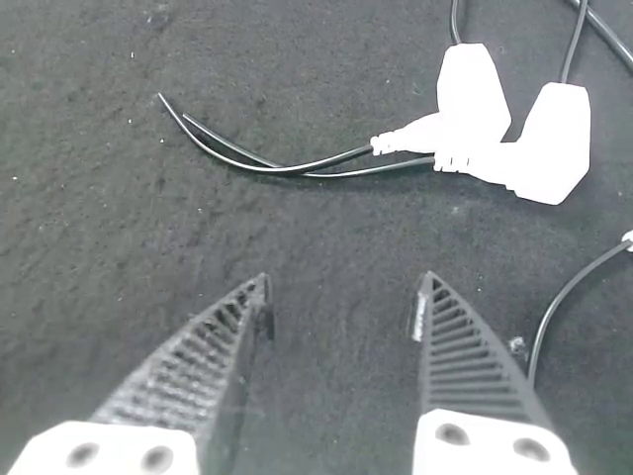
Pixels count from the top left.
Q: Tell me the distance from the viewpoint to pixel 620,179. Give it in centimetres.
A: 20.3
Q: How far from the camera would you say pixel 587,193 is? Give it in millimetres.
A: 202
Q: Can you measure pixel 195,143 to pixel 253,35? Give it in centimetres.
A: 7.5
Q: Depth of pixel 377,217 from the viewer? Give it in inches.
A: 8.1
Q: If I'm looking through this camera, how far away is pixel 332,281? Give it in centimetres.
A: 19.5
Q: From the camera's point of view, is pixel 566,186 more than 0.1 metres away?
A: Yep.
